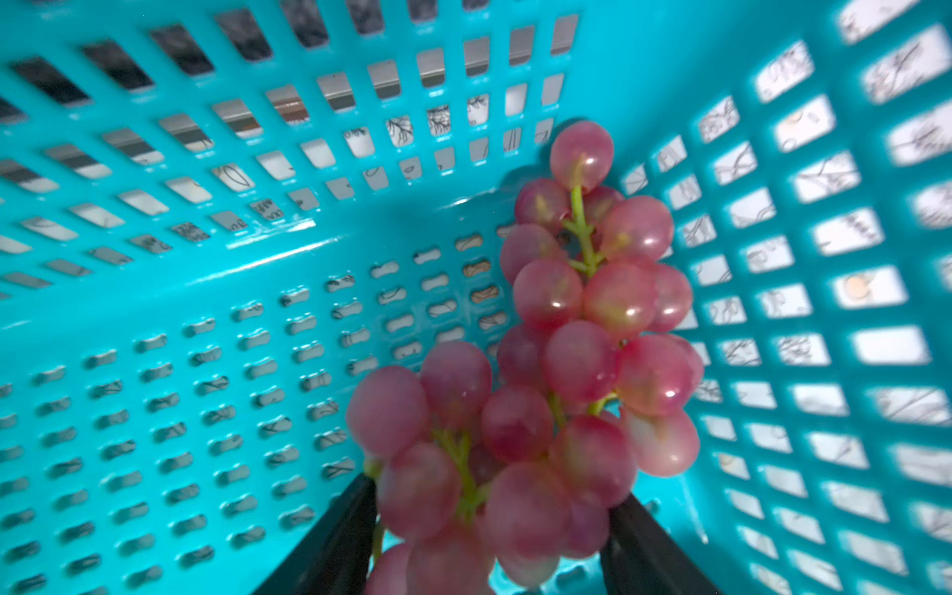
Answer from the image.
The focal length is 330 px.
In the gripper's frame, the teal basket located at <176, 108> sits relative to its pointing line, up or down, at 9 cm up.
For the fingers to line up with the teal basket located at <176, 108>, the hand should shift 7 cm left.
